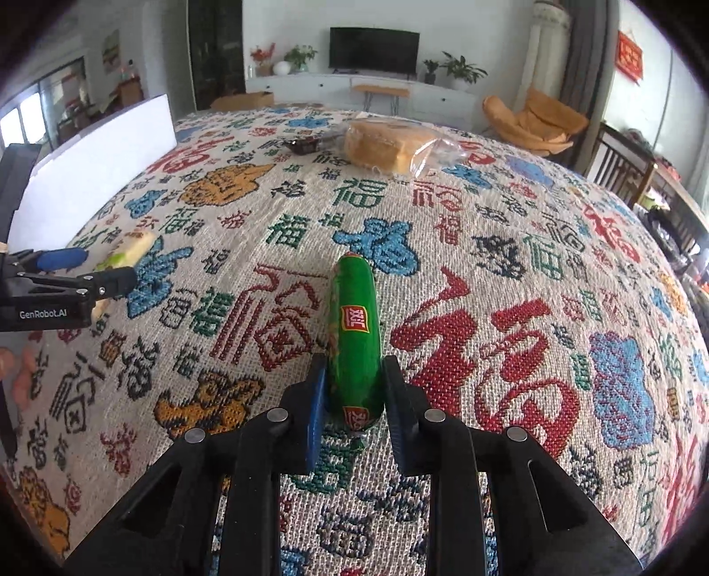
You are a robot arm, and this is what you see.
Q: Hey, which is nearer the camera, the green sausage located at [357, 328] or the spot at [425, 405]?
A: The spot at [425, 405]
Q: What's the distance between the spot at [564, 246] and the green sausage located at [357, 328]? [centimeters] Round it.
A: 23 cm
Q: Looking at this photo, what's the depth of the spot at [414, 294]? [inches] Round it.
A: 6 in
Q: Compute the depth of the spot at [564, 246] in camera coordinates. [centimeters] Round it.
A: 20 cm
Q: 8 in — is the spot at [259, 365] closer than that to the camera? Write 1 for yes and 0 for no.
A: 1
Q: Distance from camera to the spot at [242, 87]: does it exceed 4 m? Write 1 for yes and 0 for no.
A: 0
